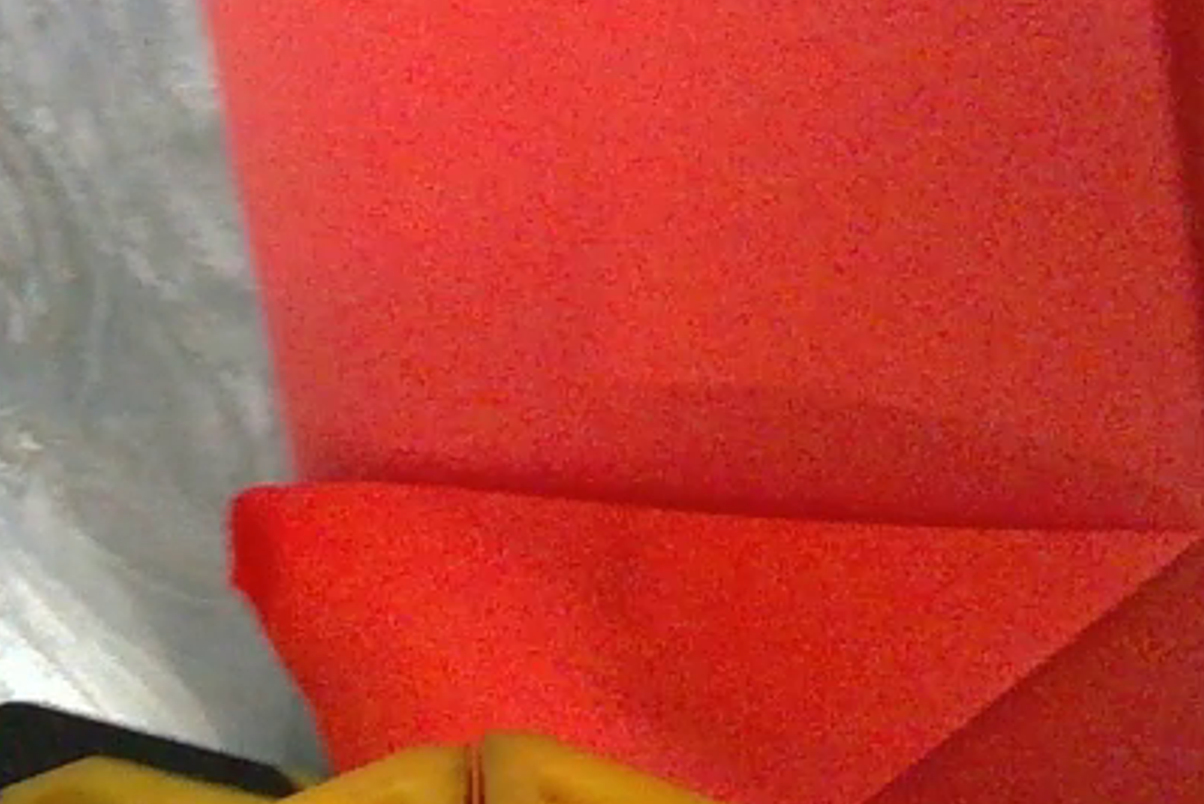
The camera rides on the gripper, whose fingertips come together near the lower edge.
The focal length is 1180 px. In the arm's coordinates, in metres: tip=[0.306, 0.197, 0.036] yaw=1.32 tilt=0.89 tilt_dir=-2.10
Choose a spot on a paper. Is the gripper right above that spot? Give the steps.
Paper: pixel (699, 624)
Where the gripper would land: (638, 711)
Gap right in the picture ~ 0.006 m
Gap up in the picture ~ 0.011 m
Picture right, in the arm's axes = (cos(yaw), sin(yaw)) = (cos(1.32), sin(1.32)) = (0.248, 0.969)
Picture up, in the arm's axes = (-sin(yaw), cos(yaw)) = (-0.969, 0.248)
Move = gap right * picture right + gap up * picture up = 0.006 * (0.248, 0.969) + 0.011 * (-0.969, 0.248) = (-0.009, 0.009) m
Target = tip + move = (0.306, 0.197) + (-0.009, 0.009) = (0.297, 0.206) m
Length of the move = sqrt((-0.009)**2 + 0.009**2) = 0.013 m
Lined up (within 0.02 m)? 0.013 < 0.02, so yes
